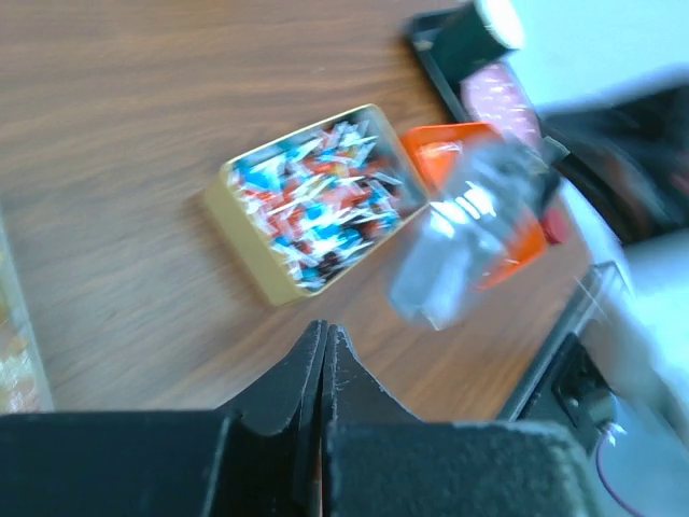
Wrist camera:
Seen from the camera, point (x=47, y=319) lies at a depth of 24 centimetres.
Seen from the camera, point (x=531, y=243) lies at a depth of 55 centimetres.
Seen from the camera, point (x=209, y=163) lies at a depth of 34 centimetres.
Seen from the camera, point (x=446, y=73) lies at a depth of 56 centimetres.
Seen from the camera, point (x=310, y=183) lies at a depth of 38 centimetres.
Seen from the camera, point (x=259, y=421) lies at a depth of 7 centimetres.
